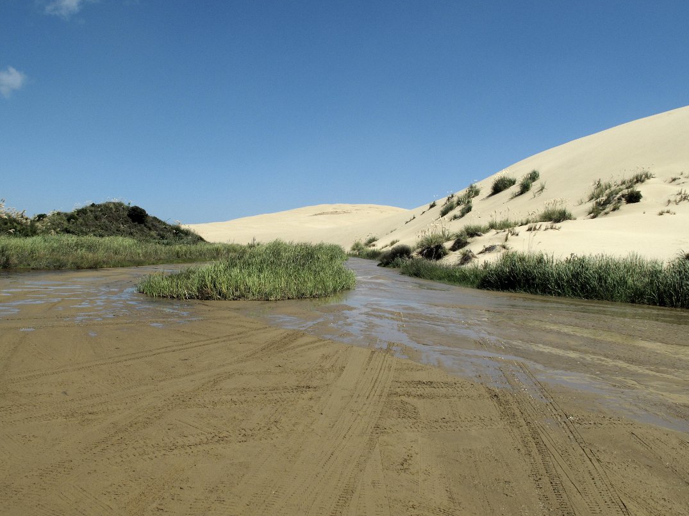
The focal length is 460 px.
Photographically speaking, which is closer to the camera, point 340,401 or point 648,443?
point 648,443

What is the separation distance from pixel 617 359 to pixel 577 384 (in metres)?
1.41

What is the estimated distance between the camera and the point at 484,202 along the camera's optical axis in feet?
101

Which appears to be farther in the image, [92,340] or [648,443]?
[92,340]

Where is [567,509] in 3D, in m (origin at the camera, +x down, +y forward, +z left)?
(1.34, 2.48, -1.18)

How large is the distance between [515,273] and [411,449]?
10979mm

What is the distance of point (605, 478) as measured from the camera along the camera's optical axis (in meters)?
2.79

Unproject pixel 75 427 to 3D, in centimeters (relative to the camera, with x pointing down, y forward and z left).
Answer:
(124, 332, 197)

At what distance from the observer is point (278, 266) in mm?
13525

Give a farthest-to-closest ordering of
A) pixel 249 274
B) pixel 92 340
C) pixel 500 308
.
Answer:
1. pixel 249 274
2. pixel 500 308
3. pixel 92 340

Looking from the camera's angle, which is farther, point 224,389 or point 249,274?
point 249,274

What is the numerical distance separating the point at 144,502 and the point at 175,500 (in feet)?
0.53

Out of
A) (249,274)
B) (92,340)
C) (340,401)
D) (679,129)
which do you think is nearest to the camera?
(340,401)

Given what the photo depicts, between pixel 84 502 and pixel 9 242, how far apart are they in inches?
781

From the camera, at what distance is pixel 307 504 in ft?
8.14

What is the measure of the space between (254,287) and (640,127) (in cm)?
3243

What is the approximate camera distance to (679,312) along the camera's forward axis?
9427 mm

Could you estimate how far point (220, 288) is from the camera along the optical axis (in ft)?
33.9

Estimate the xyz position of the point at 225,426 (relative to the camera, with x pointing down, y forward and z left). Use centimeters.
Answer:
(125, 339, 88)

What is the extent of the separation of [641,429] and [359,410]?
6.92ft

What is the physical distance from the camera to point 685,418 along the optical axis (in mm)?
3760

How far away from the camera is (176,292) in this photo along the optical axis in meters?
10.4

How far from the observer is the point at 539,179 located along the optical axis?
29.5 metres
